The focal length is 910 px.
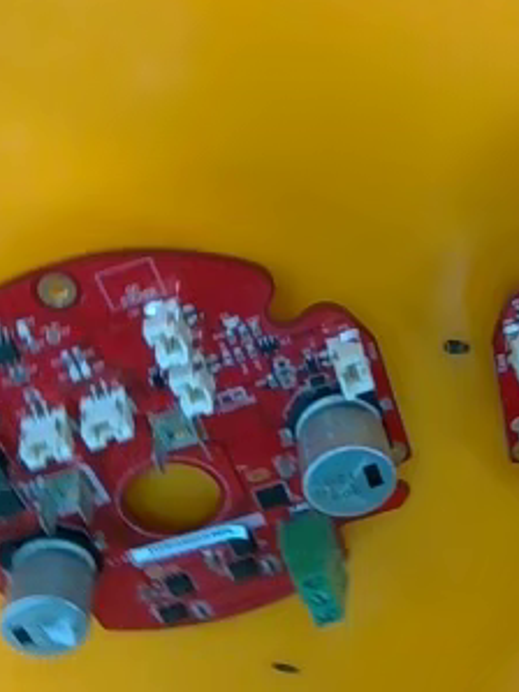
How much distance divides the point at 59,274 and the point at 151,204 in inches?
0.78

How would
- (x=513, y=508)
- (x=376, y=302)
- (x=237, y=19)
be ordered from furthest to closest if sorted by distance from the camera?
(x=513, y=508) → (x=376, y=302) → (x=237, y=19)

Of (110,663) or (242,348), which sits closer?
(242,348)

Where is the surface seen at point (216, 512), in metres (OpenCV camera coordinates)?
(-0.008, 0.032, 0.181)

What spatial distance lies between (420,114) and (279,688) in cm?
13.3

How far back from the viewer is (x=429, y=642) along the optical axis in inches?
8.09

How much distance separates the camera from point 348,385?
0.161 meters

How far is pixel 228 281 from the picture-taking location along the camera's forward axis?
15.5cm

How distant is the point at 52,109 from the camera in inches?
5.94

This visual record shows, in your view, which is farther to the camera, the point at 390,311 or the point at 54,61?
the point at 390,311

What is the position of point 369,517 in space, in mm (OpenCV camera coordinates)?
(23, 35, 189)

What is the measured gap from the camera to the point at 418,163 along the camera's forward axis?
156mm

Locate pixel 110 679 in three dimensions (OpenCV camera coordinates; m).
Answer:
(-0.033, 0.074, 0.207)

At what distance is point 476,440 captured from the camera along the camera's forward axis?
181 mm

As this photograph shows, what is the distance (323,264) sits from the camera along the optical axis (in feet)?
0.537

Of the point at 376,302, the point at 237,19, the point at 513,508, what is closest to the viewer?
the point at 237,19

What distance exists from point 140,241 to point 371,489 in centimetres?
5.9

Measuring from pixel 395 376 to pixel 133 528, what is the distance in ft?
0.192

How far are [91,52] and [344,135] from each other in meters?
0.044

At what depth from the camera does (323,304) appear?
0.165 meters

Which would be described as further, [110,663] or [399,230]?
[110,663]

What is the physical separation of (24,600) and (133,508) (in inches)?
1.01

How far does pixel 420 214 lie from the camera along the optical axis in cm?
16.0
